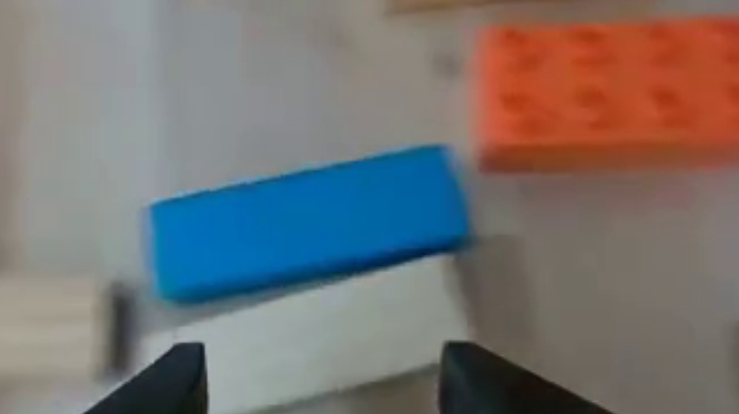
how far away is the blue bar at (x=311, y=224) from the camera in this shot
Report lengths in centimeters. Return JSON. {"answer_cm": 18.0}
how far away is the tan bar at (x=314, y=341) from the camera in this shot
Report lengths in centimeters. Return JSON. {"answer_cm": 17.1}
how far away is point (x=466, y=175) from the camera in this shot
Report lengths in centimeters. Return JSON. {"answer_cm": 20.0}
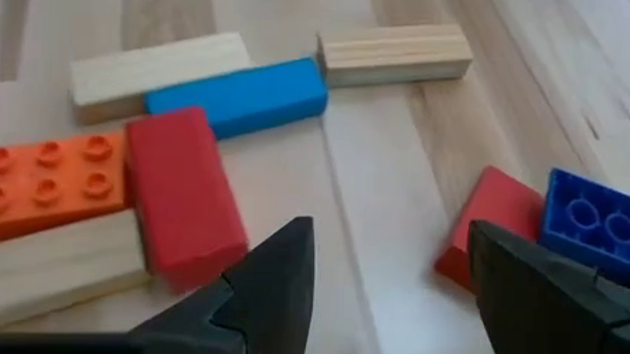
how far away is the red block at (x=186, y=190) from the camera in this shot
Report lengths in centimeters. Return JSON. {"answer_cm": 16.2}
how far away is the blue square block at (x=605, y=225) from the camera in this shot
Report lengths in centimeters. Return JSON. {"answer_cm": 17.4}
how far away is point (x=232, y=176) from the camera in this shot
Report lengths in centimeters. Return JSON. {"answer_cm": 19.9}
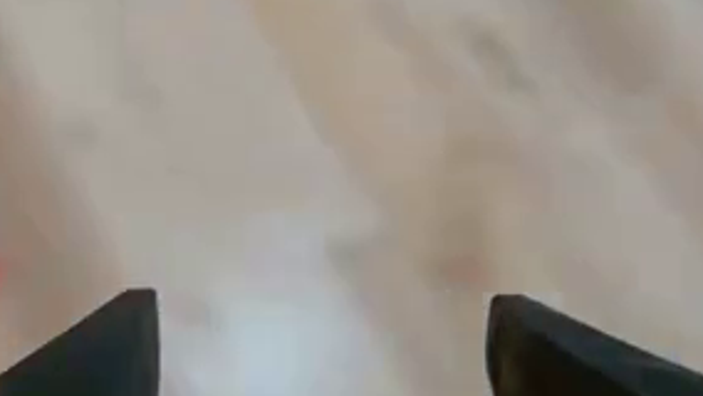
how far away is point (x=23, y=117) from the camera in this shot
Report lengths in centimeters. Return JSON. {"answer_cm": 27.5}
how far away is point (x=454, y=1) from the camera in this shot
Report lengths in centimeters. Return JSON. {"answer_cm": 33.7}
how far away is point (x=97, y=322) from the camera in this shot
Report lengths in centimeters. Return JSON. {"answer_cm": 9.3}
